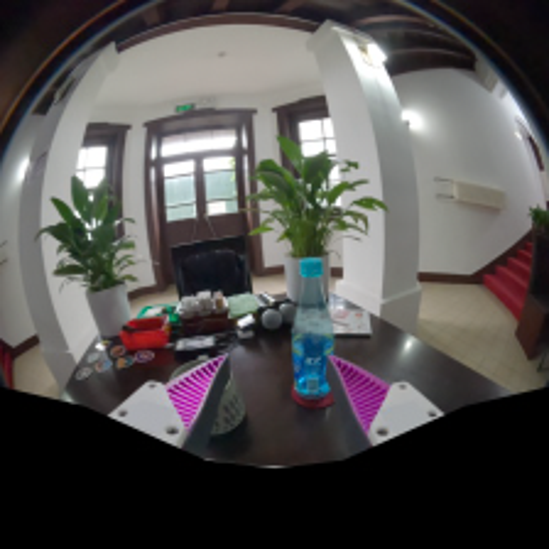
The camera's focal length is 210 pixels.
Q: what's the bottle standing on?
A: the bottle is standing on a round red coaster on the dark table.
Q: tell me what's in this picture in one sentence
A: a gripper with purple ribbed fingers reaches over a dark table with a bottle and assorted small items, in a white-walled hall with potted plants, a door and stairs.
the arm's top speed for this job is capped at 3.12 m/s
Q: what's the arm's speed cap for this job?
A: 3.12 m/s
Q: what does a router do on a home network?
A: passes data between devices and the internet
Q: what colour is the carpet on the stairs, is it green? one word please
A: red
Q: How far into the scene is the leafy potted plant located at 94,251, counting from the camera? Reply in plain English.
A: In camera coordinates, the leafy potted plant located at 94,251 has a depth of 0.41 m.
